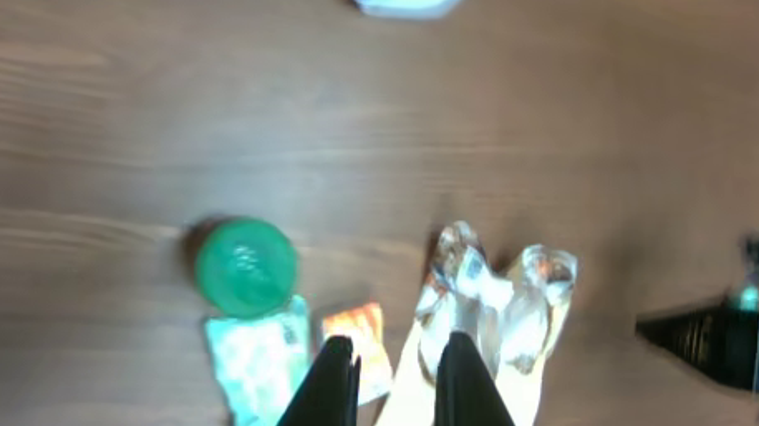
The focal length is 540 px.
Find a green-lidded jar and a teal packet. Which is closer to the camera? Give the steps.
Green-lidded jar: at (246, 256), depth ≈ 35.3 cm
Teal packet: at (261, 347), depth ≈ 41.1 cm
Comparison: 35.3 < 41.1
Closer to the camera: green-lidded jar
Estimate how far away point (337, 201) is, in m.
0.47
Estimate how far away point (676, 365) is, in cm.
60.5
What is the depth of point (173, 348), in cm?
41.1
